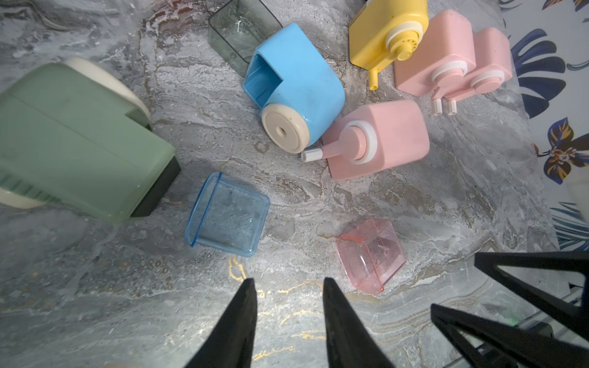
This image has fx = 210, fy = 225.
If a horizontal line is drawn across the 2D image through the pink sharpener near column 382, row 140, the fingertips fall below it.
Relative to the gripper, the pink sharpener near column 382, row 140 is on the right.
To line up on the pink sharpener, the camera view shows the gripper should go up.
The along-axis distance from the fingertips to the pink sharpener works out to 93 mm.
